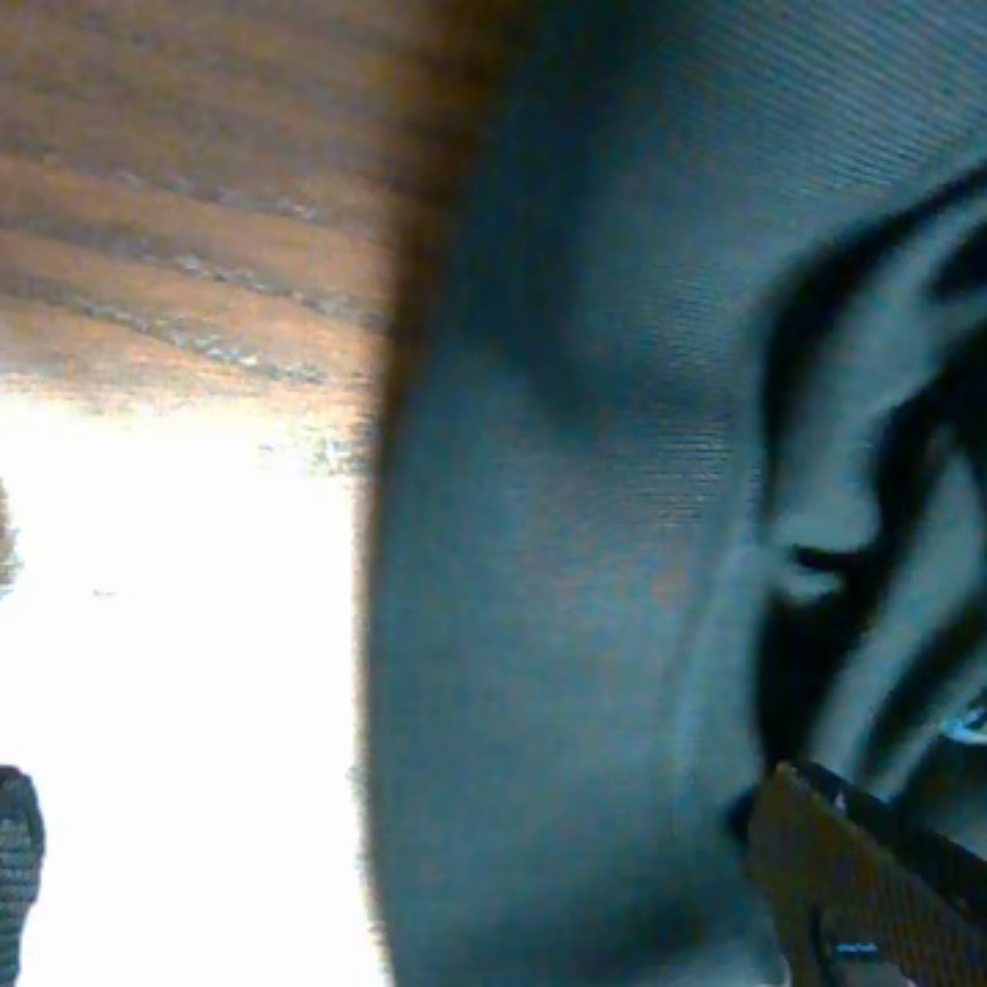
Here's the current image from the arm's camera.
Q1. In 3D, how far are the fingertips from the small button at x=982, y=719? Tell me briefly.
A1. The small button at x=982, y=719 is 14.4 centimetres away.

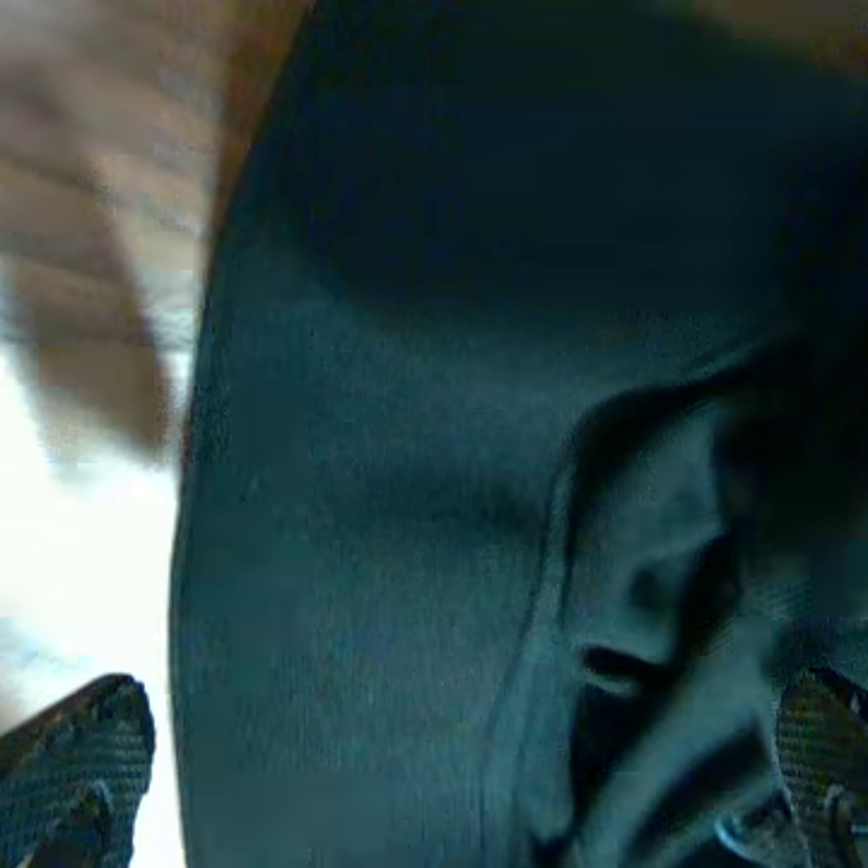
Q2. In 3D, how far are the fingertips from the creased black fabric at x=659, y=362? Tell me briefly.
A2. The creased black fabric at x=659, y=362 is 6.4 centimetres away.

